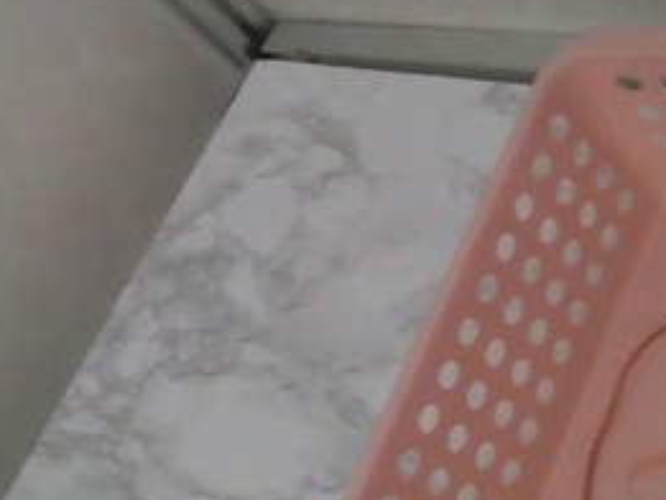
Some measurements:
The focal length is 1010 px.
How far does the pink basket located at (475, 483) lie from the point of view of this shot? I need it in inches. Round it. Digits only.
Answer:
13
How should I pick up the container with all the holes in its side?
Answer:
Grip it gently by its rim and keep it level so anything inside stays put.
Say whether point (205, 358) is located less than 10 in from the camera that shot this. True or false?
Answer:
False.
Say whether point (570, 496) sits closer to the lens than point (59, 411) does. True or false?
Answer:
True.
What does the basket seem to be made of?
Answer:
Molded plastic
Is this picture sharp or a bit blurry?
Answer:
It's a bit blurry and soft, with fine details hard to make out.
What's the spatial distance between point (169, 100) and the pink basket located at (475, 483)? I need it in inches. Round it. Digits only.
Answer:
15
